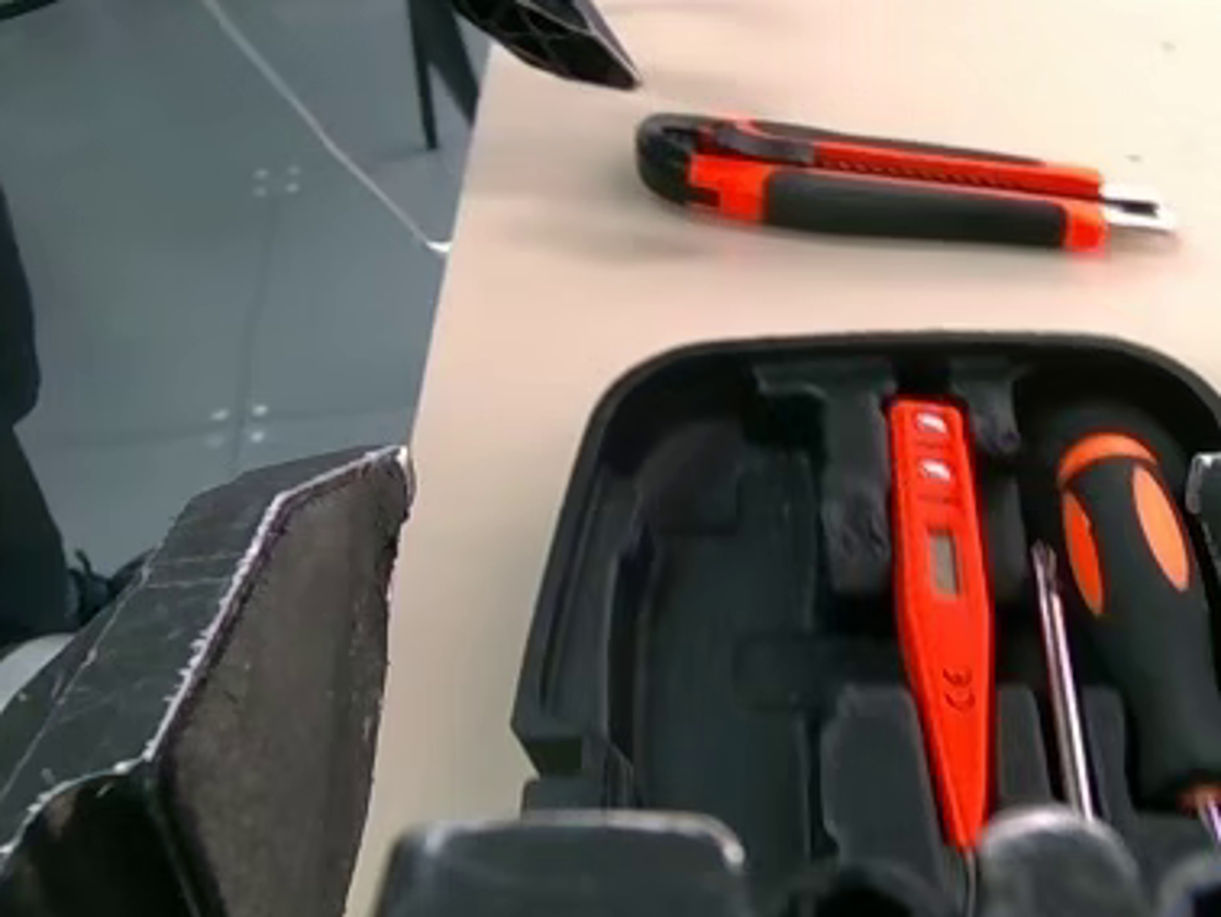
Where along the depth axis is the slim orange tester screwdriver, counting from the camera? Roughly is fine. Reply in plain English. About 250 millimetres.
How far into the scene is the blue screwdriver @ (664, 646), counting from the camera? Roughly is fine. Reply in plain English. This photo doesn't show any blue screwdriver.
Locate a black-and-orange screwdriver with one point. (1148, 589)
